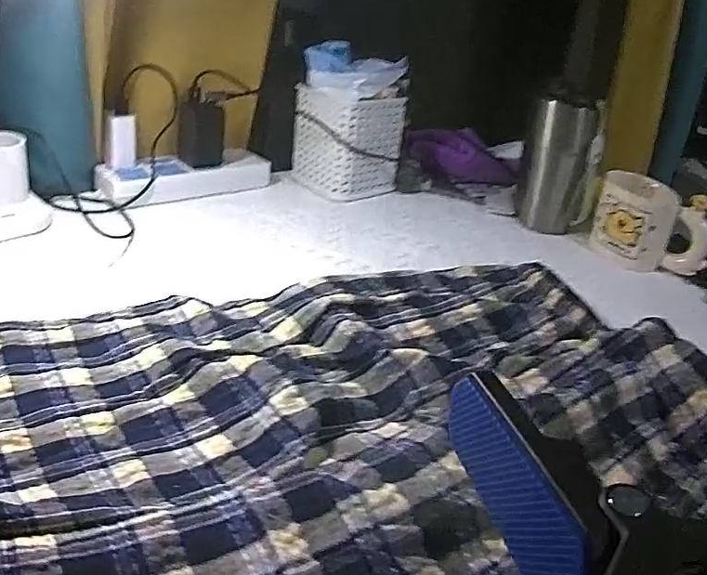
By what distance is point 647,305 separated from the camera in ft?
1.851

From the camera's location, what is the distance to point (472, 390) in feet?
0.357

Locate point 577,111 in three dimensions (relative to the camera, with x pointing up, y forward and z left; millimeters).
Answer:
(177, 561, -251)

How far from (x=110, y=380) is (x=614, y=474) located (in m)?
0.300

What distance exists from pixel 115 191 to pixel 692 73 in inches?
41.22

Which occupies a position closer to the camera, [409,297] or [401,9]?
[409,297]

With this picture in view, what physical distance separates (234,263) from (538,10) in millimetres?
712

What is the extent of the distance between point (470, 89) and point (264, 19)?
1.338 feet

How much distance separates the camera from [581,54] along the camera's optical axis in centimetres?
89.2

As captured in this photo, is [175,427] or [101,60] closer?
[175,427]

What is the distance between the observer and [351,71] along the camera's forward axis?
57.7cm

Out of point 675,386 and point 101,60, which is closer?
point 675,386

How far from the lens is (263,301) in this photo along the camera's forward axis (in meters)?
0.408

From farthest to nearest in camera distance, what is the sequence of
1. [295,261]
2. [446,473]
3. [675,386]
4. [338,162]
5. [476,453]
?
[338,162]
[295,261]
[675,386]
[446,473]
[476,453]

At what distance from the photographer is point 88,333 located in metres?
0.330

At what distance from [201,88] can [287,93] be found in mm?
105

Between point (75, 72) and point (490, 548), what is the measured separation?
477 millimetres

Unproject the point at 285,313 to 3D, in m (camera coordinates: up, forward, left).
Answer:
(-0.018, 0.394, 0.047)

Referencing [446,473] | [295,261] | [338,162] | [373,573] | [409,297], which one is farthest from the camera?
[338,162]

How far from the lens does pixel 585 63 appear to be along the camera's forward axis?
0.891 m

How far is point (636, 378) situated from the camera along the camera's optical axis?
13.97 inches

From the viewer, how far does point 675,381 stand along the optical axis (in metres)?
0.349

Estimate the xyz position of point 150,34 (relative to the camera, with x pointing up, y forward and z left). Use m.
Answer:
(0.257, 0.508, 0.200)
